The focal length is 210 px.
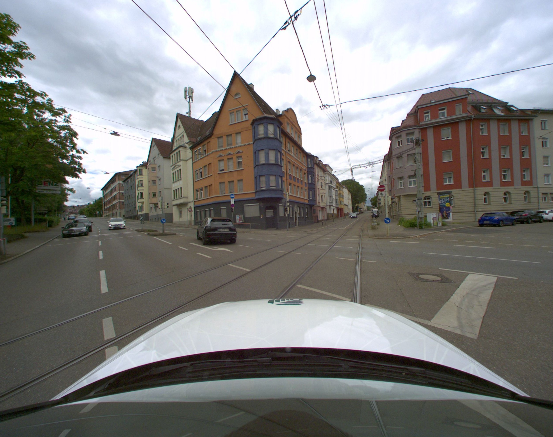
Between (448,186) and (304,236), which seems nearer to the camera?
(304,236)

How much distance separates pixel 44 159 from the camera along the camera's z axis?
19167 millimetres

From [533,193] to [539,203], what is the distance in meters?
1.79

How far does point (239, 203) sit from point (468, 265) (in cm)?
2653

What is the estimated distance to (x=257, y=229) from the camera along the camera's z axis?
28.2 metres

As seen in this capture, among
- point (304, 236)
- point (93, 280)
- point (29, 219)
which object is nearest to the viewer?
point (93, 280)

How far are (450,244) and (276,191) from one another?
1979 cm

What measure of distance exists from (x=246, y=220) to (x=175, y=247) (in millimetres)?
17632

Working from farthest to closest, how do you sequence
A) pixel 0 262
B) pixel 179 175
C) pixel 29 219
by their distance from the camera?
1. pixel 179 175
2. pixel 29 219
3. pixel 0 262

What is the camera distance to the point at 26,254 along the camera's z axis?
12344 mm

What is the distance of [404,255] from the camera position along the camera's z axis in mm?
7963

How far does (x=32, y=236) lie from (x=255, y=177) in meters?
23.5

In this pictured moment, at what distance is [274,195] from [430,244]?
19091 millimetres

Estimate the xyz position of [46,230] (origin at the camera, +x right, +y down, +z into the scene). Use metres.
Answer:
(-30.76, 1.52, 29.38)

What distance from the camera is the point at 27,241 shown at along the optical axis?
17.7 m

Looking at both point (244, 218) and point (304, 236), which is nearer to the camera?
point (304, 236)

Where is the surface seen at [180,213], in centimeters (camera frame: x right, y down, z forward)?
(-1893, -100, 4261)

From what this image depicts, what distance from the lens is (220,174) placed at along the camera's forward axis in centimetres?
3147

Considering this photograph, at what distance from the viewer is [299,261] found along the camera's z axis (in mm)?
7698

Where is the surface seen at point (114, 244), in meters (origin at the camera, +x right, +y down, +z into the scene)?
(-10.56, 1.71, 14.18)

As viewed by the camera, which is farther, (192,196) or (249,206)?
(192,196)

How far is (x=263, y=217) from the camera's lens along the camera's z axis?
28619 millimetres

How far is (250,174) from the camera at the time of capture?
29374 mm
